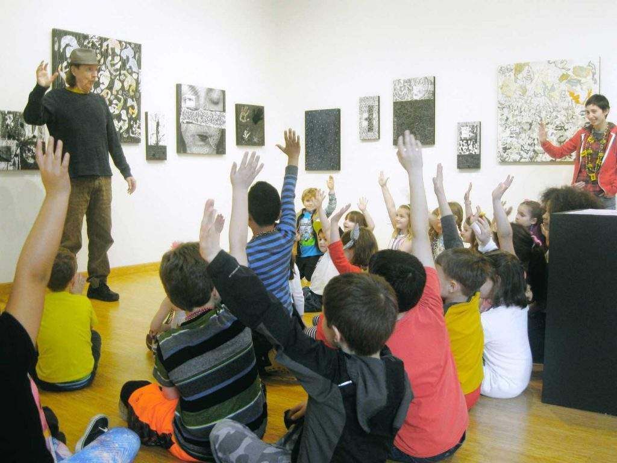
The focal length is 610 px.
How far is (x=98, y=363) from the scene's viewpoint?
11.8 feet

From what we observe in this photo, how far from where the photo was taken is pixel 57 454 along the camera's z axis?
80.3 inches

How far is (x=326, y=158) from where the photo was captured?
855 centimetres

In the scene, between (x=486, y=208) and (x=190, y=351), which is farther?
(x=486, y=208)

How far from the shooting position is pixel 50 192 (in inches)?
57.8

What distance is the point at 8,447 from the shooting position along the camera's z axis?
1325 mm

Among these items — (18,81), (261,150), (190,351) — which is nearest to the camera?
(190,351)

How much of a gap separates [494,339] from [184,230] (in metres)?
5.04

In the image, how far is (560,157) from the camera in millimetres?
6508

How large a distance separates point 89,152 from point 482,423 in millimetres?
4112

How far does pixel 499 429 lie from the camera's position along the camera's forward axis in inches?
110

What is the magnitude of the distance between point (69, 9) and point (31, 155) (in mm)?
1551

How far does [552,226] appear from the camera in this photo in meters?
2.99

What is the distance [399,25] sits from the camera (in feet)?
25.5

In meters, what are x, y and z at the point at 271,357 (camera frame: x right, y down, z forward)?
(-0.21, 0.71, 3.44)

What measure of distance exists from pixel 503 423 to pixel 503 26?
543 centimetres

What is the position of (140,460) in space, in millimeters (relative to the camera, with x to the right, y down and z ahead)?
(-689, 942, 2490)

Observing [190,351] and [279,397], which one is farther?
[279,397]

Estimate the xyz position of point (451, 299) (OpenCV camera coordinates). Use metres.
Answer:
(0.70, 0.33, 2.95)

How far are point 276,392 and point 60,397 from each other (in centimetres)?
112

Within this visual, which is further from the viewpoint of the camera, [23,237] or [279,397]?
[23,237]

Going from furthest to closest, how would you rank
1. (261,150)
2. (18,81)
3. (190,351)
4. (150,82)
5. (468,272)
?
1. (261,150)
2. (150,82)
3. (18,81)
4. (468,272)
5. (190,351)

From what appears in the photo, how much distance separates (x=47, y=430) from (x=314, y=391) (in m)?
0.77
